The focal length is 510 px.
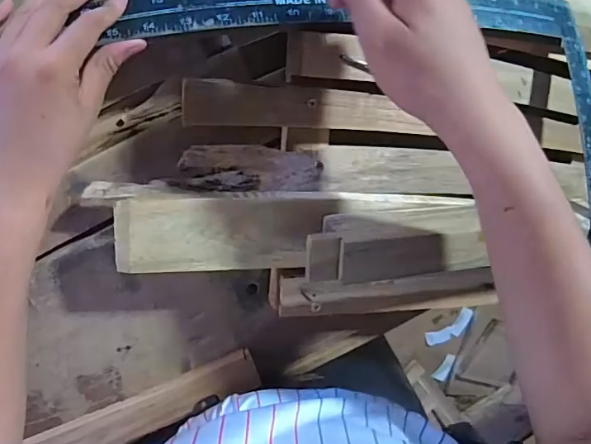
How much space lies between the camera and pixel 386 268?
374 millimetres

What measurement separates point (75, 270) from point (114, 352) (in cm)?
8.8

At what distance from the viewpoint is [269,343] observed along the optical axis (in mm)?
483

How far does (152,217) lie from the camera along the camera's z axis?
0.35 m

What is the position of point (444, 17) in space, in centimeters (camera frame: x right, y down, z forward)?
(8.0, -10.8, 24.6)

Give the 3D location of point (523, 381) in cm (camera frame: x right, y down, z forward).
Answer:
(16.1, 10.2, 31.4)

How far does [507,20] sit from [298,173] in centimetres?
23.0

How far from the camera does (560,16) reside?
1.344 ft

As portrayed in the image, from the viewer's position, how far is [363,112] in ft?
1.32

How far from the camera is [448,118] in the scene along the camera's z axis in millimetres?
264

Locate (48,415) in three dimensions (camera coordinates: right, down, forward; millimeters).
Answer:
(-242, 187, 434)

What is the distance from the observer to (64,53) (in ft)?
0.89

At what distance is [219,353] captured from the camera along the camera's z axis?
470 millimetres

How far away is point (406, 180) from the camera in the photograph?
0.42 m
